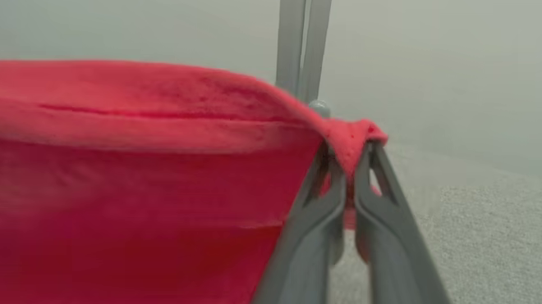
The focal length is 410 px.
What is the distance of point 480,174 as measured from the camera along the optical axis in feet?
1.059

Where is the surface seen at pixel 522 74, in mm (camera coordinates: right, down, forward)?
(359, -108, 524)

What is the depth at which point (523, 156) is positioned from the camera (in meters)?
0.588

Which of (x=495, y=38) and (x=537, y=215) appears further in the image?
(x=495, y=38)

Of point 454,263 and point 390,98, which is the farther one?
point 390,98

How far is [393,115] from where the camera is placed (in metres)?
0.635

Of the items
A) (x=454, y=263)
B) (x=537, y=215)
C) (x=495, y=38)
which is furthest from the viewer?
(x=495, y=38)

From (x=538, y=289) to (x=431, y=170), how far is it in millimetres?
121

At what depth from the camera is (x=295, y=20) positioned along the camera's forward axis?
2.011ft

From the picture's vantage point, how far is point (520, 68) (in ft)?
1.707

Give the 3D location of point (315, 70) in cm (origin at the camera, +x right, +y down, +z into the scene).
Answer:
(7.3, -13.2, 64.5)

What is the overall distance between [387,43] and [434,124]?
15.5 centimetres

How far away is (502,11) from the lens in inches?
19.30

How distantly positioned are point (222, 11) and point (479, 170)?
1.566ft

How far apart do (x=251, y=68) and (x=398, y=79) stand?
0.804ft

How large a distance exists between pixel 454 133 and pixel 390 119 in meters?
0.104

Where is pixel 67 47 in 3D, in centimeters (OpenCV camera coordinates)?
(-38.1, -19.9, 81.2)

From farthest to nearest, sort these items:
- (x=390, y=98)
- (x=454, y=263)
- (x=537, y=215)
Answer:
(x=390, y=98)
(x=537, y=215)
(x=454, y=263)

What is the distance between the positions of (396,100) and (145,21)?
1.466ft

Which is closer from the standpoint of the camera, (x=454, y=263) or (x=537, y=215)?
(x=454, y=263)

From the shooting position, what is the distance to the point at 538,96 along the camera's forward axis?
53.1cm

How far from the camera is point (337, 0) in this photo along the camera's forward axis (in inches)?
22.43

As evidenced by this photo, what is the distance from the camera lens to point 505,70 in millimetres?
531
